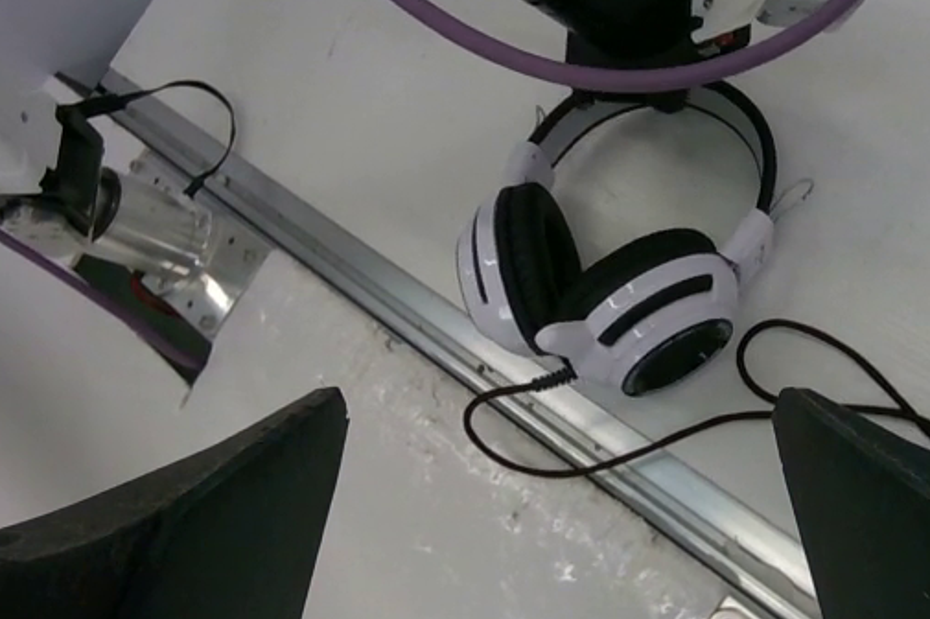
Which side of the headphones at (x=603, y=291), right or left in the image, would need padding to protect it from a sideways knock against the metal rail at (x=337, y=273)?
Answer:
Left
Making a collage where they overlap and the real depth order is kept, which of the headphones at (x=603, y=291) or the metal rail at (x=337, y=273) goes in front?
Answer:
The headphones
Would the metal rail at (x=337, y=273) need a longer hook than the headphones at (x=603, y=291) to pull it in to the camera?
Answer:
Yes
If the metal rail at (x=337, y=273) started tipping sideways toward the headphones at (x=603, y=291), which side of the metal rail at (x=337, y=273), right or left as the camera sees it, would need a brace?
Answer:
Right
